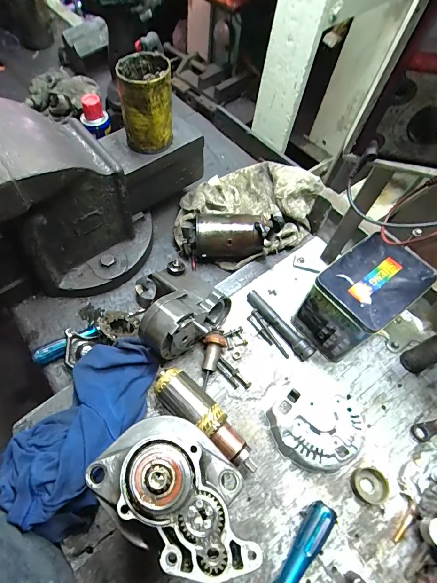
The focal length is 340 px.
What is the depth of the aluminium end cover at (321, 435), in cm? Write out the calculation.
Edge pixels: (270, 430), (365, 430)
Actual size ~ 12.2 cm
Size in pixels = 365 - 270 = 95 px
Distance = focal length * actual size / size in pixels = 340 * 12.2 / 95 = 43.7 cm
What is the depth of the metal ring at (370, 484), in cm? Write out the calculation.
Edge pixels: (350, 485), (389, 485)
Actual size ~ 4.7 cm
Size in pixels = 389 - 350 = 39 px
Distance = focal length * actual size / size in pixels = 340 * 4.7 / 39 = 41.0 cm
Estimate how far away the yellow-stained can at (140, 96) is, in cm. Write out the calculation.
Edge pixels: (142, 51), (145, 153)
Actual size ~ 15.4 cm
Size in pixels = sqrt((145 - 142)**2 + (153 - 51)**2) = 102 px
Distance = focal length * actual size / size in pixels = 340 * 15.4 / 102 = 51.3 cm
